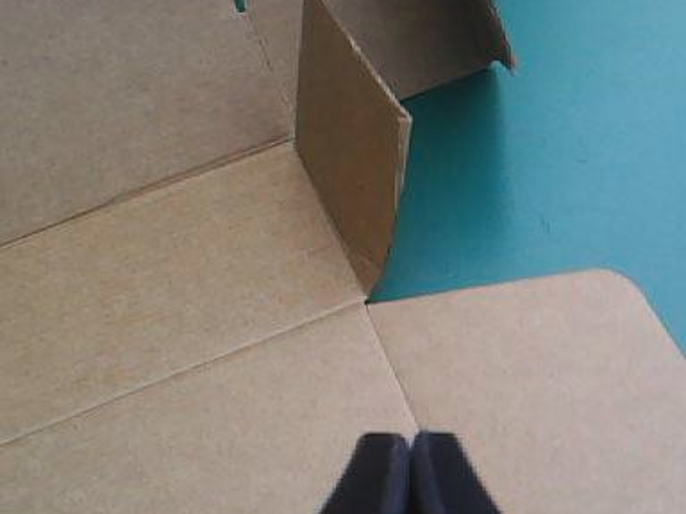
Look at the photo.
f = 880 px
(1) Between the spot at pixel (242, 507) and the spot at pixel (358, 184), how far is it in inches?
Solution: 5.0 inches
(2) For the spot at pixel (242, 507) and the spot at pixel (109, 209), which is farther from the camera?
Solution: the spot at pixel (109, 209)
(3) How far off is the spot at pixel (149, 341) from whoever took this picture in inches?
Solution: 14.1 inches
(4) I want to know how far the spot at pixel (133, 59) is from the camera. Measure in inches.
Solution: 17.5 inches
(5) What depth does the camera see the spot at pixel (358, 184) at in inches?
Solution: 13.6 inches
(6) the camera and the spot at pixel (463, 350) more than 30 inches apart? Yes or no?
Solution: no
